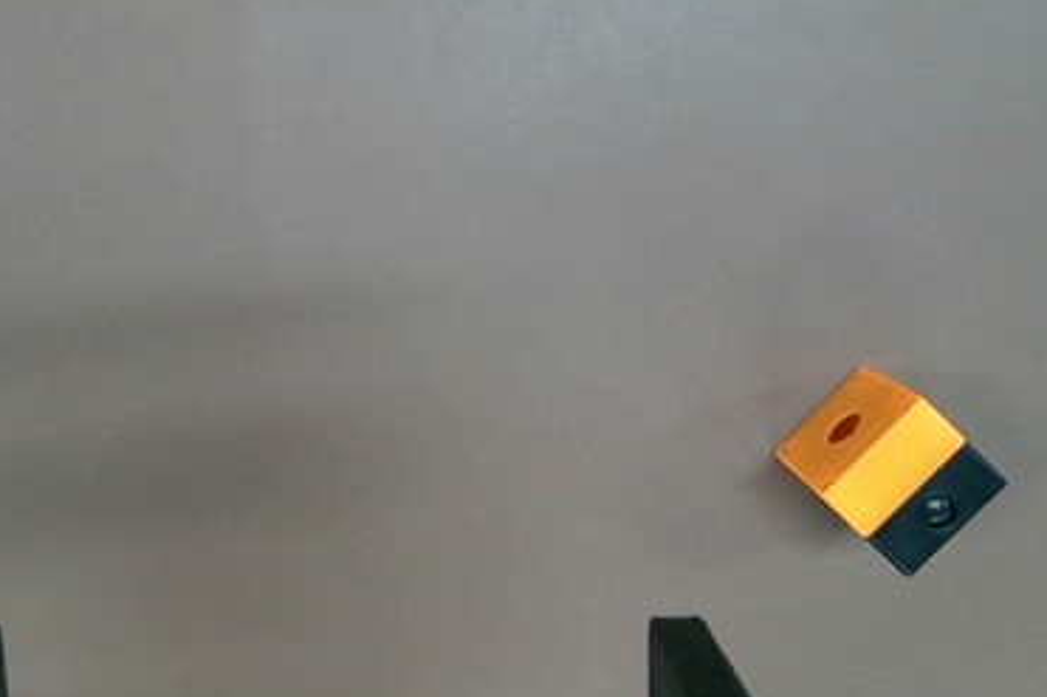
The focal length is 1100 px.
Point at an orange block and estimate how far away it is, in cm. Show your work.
Pixel: (867, 450)
Endpoints: (823, 496), (920, 398)
Size in pixels = sqrt((920 - 823)^2 + (496 - 398)^2) = 138 px
Physical size ≈ 6.9 cm
Distance from the camera = focal length * physical size / size in pixels = 1100 * 6.9 / 138 = 55.0 cm
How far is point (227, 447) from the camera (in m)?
0.622
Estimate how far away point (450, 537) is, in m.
0.627
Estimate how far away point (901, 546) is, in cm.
54.9
